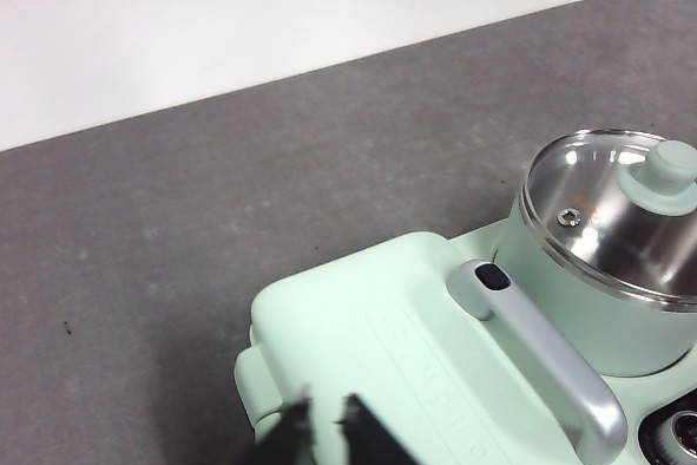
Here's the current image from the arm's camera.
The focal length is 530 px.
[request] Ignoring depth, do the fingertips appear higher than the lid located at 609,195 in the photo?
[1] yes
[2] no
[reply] [2]
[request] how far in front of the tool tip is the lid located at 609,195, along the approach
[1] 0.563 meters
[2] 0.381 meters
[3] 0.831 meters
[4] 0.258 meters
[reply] [4]
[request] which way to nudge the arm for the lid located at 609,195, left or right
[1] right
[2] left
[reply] [1]
